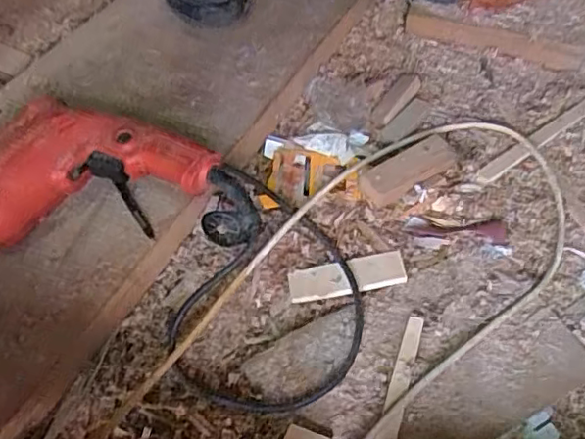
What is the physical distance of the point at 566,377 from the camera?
0.457m

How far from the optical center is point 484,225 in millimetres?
561

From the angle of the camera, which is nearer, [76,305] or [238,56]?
[76,305]

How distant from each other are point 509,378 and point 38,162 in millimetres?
440

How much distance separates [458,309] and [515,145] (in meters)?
0.227

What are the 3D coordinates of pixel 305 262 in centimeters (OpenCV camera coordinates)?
(1.4, 4.2, 56.0)

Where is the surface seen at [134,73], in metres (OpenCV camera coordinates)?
(-0.175, -0.163, 0.701)

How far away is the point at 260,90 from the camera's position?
657 millimetres

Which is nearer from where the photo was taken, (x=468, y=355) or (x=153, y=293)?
(x=468, y=355)

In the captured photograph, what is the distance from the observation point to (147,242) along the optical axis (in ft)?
1.753

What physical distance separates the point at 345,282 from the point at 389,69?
1.037 feet

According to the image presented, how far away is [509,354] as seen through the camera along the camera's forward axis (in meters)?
0.471

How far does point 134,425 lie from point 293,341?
0.461 ft

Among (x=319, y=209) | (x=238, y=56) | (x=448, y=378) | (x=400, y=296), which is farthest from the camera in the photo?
(x=238, y=56)

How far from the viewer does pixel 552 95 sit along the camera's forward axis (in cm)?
67.9

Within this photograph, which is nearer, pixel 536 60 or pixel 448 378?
pixel 448 378

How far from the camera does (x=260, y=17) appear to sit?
0.748m

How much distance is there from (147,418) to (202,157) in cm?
22.2

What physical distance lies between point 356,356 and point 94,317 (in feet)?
0.708

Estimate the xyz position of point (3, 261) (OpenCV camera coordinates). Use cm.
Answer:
(-24.9, 3.9, 54.3)

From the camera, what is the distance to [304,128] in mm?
656

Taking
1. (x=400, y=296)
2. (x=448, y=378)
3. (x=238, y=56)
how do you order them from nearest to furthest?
1. (x=448, y=378)
2. (x=400, y=296)
3. (x=238, y=56)

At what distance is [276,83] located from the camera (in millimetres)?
658
